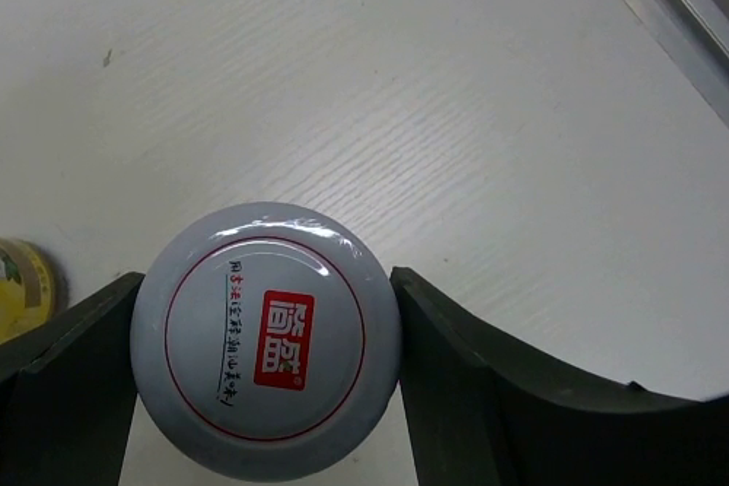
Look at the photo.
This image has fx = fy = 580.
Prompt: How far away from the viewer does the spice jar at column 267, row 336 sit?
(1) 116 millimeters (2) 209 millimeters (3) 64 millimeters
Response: 1

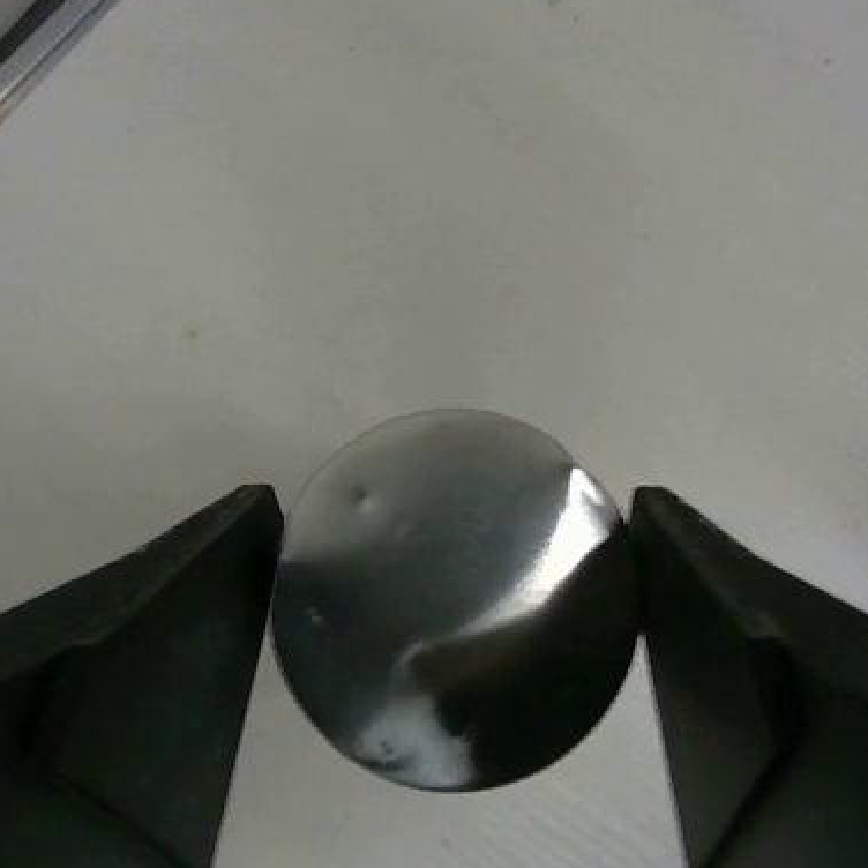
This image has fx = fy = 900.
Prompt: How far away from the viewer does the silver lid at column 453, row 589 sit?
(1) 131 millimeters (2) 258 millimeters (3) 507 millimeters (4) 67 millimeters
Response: 1

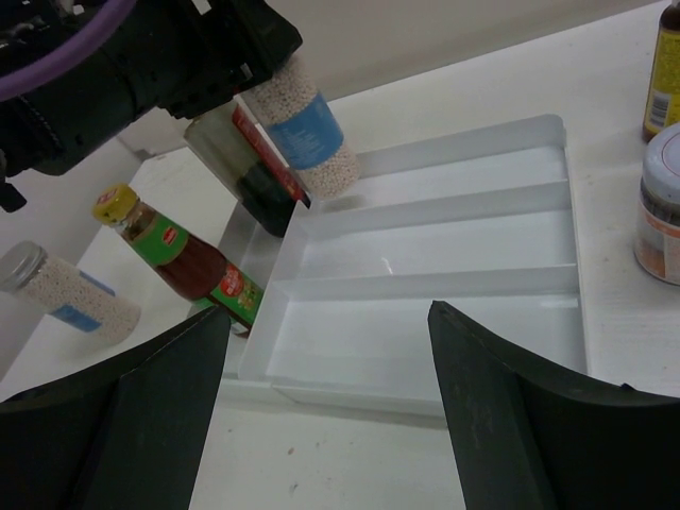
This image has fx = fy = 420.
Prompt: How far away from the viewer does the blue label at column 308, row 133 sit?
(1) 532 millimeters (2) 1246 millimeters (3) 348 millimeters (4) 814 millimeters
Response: 3

